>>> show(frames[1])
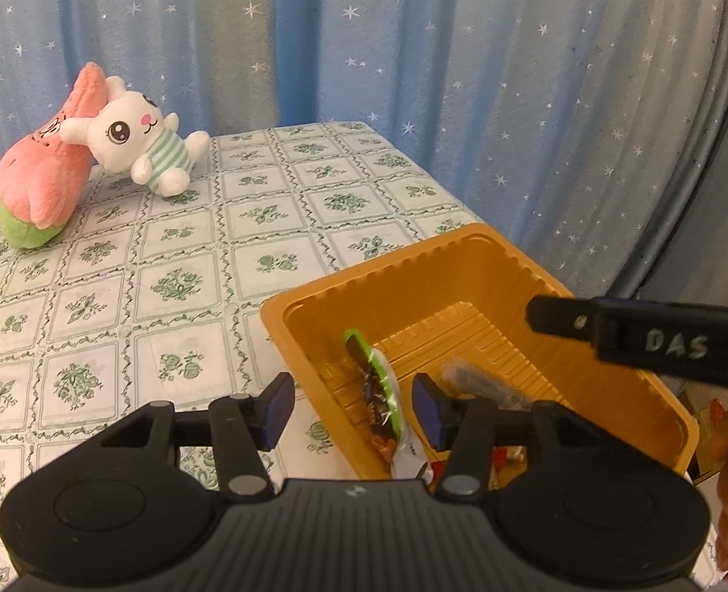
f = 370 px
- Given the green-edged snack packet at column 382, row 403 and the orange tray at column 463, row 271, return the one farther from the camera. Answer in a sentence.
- Between the green-edged snack packet at column 382, row 403 and the orange tray at column 463, row 271, the greater distance from the camera belongs to the orange tray.
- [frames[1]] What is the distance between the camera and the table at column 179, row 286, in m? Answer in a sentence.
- The camera is separated from the table at column 179, row 286 by 0.305 meters.
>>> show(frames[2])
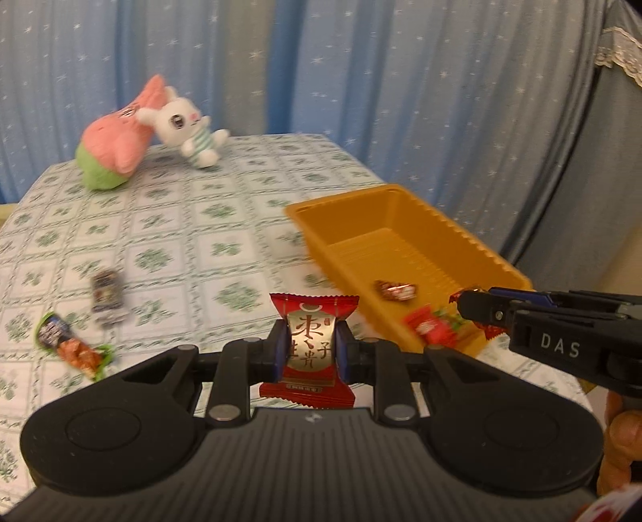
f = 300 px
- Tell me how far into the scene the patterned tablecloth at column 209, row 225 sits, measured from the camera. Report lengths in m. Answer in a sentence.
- From the lens, the patterned tablecloth at column 209, row 225 is about 0.410 meters away.
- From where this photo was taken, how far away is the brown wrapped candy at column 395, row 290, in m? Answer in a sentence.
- The brown wrapped candy at column 395, row 290 sits 0.339 meters from the camera.
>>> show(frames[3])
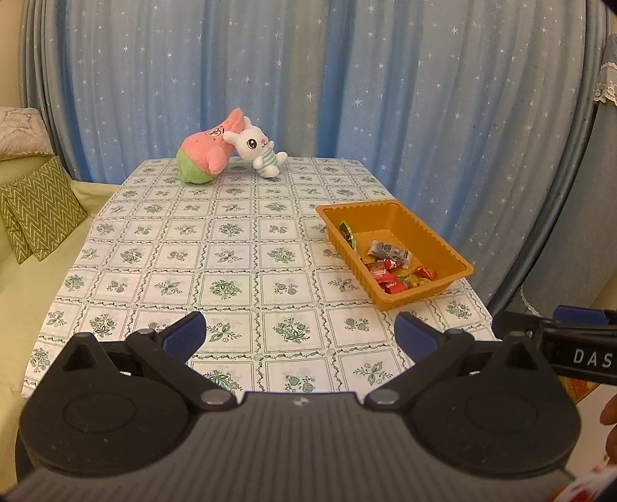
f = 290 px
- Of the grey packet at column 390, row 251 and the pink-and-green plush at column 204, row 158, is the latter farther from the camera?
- Yes.
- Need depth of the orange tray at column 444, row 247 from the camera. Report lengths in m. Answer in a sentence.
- Seen from the camera, the orange tray at column 444, row 247 lies at a depth of 0.502 meters.
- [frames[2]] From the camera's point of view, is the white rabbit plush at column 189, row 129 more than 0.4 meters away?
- Yes.
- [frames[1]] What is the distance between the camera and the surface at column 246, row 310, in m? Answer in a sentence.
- The camera is separated from the surface at column 246, row 310 by 0.296 meters.
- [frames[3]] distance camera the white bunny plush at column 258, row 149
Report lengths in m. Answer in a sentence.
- Seen from the camera, the white bunny plush at column 258, row 149 lies at a depth of 0.749 meters.
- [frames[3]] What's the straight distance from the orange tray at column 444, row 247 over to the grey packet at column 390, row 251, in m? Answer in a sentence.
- The distance separating the orange tray at column 444, row 247 and the grey packet at column 390, row 251 is roughly 0.107 meters.
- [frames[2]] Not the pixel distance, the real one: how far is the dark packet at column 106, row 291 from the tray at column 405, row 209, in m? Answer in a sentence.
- The actual distance between the dark packet at column 106, row 291 and the tray at column 405, row 209 is close to 0.420 meters.
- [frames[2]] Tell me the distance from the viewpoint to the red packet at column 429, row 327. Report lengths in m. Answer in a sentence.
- From where the picture was taken, the red packet at column 429, row 327 is about 0.289 meters away.
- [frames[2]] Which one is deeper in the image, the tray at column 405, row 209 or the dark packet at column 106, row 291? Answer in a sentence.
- Between the dark packet at column 106, row 291 and the tray at column 405, row 209, the object deeper in the scene is the tray.
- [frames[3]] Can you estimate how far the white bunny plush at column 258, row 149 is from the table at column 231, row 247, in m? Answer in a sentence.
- The segment joining the table at column 231, row 247 and the white bunny plush at column 258, row 149 has a length of 0.334 meters.
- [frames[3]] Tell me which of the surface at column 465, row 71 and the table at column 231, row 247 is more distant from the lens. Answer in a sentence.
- Between the surface at column 465, row 71 and the table at column 231, row 247, the greater distance from the camera belongs to the surface at column 465, row 71.
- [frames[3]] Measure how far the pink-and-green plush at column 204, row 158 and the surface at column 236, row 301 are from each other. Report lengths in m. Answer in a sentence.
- The distance of the pink-and-green plush at column 204, row 158 from the surface at column 236, row 301 is about 0.419 meters.
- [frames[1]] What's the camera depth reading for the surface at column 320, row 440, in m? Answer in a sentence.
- Relative to the camera, the surface at column 320, row 440 sits at a depth of 0.227 meters.
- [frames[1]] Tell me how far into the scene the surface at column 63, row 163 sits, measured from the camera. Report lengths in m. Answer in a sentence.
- The photo places the surface at column 63, row 163 at a depth of 0.292 meters.
